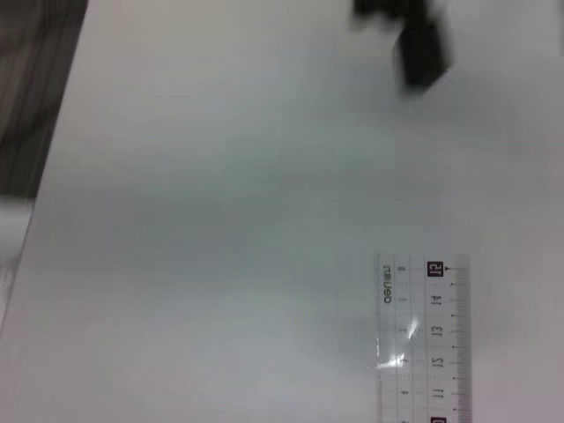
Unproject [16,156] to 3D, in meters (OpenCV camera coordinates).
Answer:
(-0.626, -0.130, 1.244)

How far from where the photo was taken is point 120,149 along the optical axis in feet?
1.036

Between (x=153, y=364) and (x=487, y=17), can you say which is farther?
(x=487, y=17)

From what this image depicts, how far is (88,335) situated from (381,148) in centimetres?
19.4

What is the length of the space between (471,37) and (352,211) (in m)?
0.151

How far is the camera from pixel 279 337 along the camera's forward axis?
278mm

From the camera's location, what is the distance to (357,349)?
0.277 m

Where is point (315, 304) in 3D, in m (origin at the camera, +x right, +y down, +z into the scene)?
(0.015, 0.049, 0.285)

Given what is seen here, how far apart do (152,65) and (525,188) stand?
24.0 cm

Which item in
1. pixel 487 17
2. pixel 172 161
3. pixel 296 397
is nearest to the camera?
pixel 296 397

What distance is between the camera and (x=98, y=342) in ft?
0.898

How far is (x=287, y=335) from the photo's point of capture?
279 mm

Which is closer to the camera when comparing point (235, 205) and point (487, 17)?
point (235, 205)

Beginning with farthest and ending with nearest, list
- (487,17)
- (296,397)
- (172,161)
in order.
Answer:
(487,17)
(172,161)
(296,397)

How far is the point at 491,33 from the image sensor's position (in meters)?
0.359

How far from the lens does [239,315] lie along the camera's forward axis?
28.2 centimetres

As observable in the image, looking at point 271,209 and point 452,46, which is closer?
point 271,209

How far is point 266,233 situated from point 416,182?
0.094m

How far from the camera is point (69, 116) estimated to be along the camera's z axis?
0.322m

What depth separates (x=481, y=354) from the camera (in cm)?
27.8

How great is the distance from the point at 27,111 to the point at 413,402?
1.282 meters

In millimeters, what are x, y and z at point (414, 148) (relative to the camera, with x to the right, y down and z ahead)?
(77, -39, 324)

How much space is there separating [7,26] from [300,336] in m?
1.434
